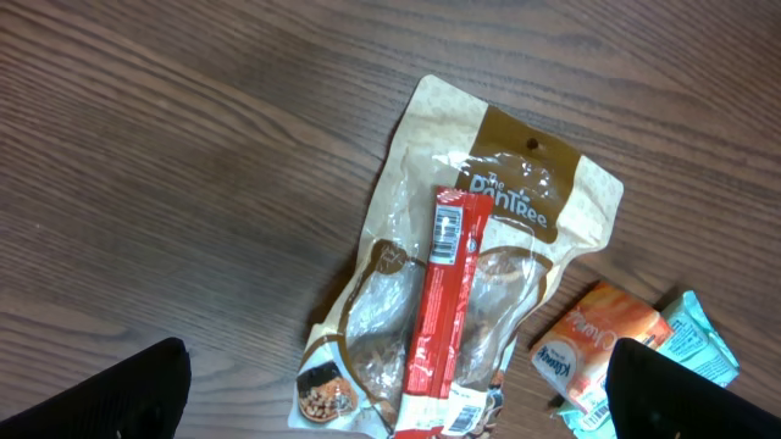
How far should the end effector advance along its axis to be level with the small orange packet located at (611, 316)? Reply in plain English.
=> Counting only the direction the gripper points, the small orange packet located at (611, 316) is ahead of the jaw tips by 5.0 inches.
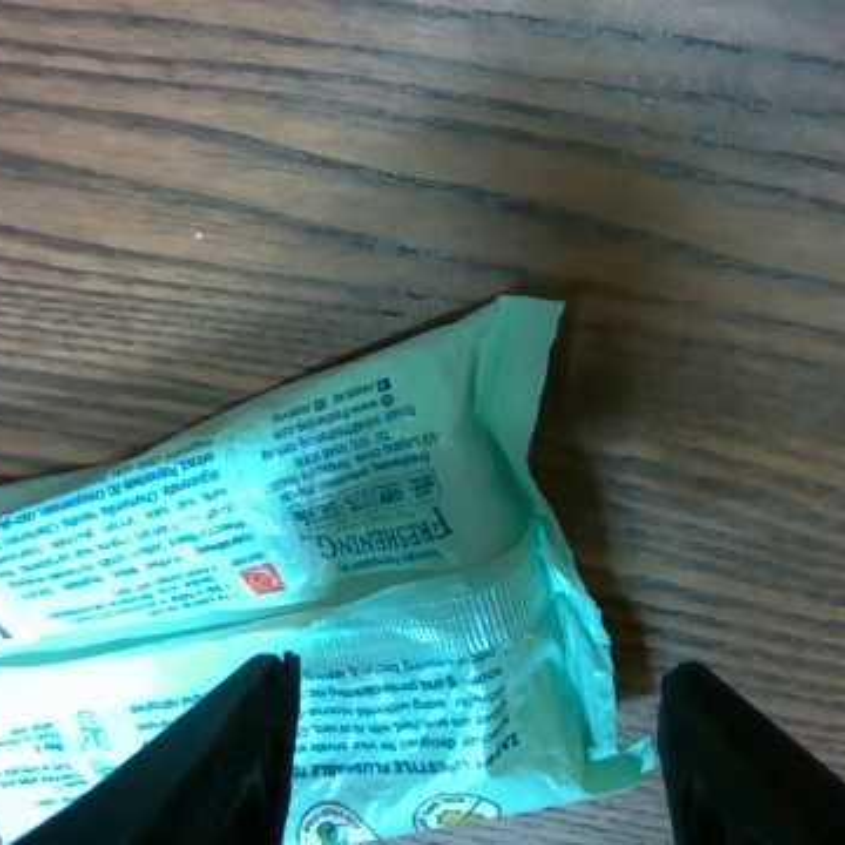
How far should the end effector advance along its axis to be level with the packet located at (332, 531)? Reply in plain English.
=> Counting only the direction the gripper points, the packet located at (332, 531) is ahead of the jaw tips by 0.9 inches.
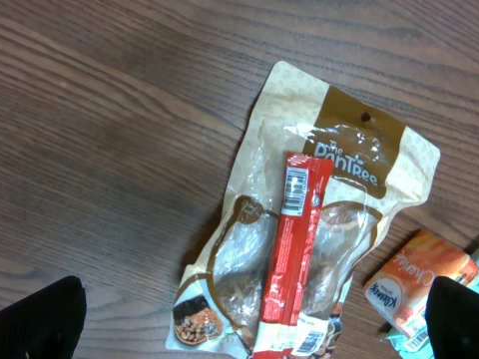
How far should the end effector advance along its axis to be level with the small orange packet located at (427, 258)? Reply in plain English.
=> Counting only the direction the gripper points, the small orange packet located at (427, 258) is ahead of the jaw tips by 5.0 inches.
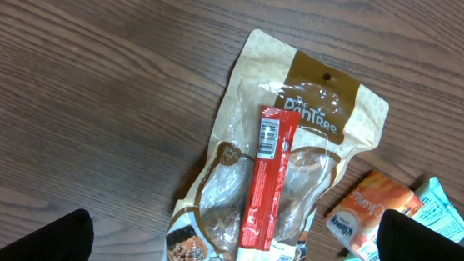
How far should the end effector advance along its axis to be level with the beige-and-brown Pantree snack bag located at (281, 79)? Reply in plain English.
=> Counting only the direction the gripper points, the beige-and-brown Pantree snack bag located at (281, 79) is ahead of the jaw tips by 6.1 inches.
